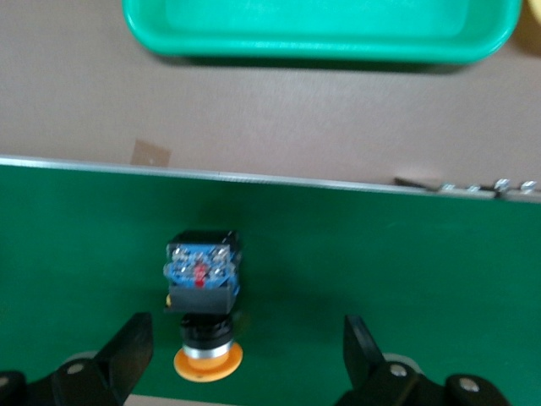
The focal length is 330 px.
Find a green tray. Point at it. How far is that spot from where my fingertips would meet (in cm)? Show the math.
Where the fingertips would meet: pixel (251, 323), depth ~ 16.4 cm
Green tray: pixel (457, 31), depth ~ 22.4 cm
Ahead = object depth - fingertip depth = 22.4 - 16.4 = 6.0 cm
Right of the fingertips ~ 13.9 cm
Down from the fingertips ~ -17.9 cm
Distance = sqrt(ahead**2 + right**2 + down**2) = sqrt(6.0**2 + 13.9**2 + (-17.9)**2) = 23.4 cm
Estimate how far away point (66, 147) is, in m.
0.258
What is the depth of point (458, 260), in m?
0.188
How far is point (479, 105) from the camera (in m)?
0.235
